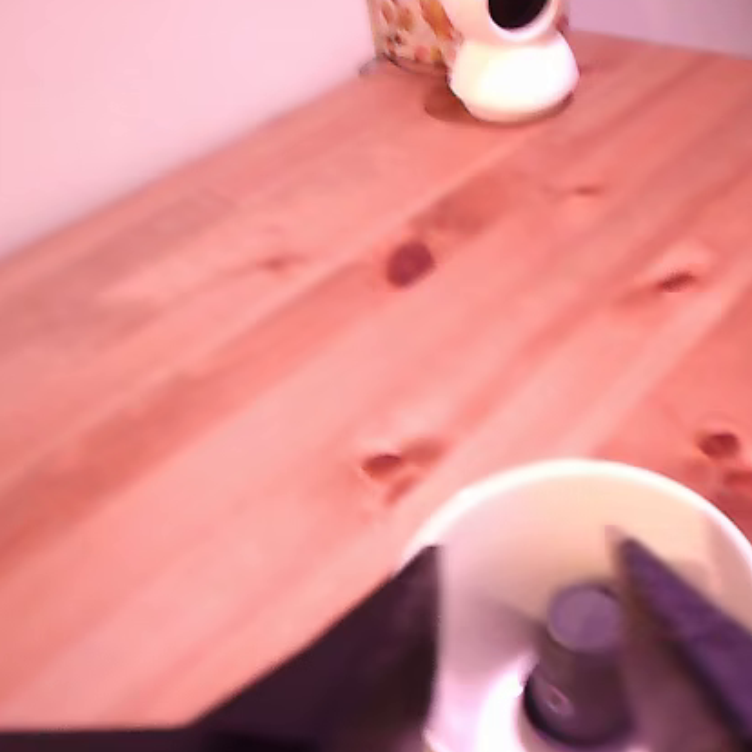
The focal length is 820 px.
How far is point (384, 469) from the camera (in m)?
0.321
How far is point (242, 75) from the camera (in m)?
0.571
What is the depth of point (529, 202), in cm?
46.1
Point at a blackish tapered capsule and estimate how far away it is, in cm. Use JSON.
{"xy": [582, 662], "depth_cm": 20.0}
